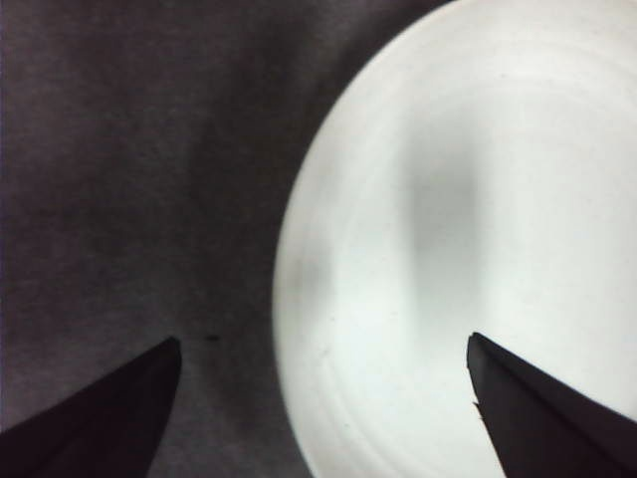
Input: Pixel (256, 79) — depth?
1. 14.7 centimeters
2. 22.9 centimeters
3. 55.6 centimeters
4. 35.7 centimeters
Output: 1. 14.7 centimeters
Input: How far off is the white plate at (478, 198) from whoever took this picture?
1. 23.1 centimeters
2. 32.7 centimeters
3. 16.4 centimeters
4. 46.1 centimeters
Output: 3. 16.4 centimeters
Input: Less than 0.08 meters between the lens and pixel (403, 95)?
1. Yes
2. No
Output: 2. No
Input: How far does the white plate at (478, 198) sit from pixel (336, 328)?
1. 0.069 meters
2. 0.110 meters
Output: 1. 0.069 meters
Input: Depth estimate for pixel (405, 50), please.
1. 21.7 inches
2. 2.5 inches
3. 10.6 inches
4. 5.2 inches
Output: 4. 5.2 inches
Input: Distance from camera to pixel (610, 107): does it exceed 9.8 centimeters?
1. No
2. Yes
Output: 2. Yes
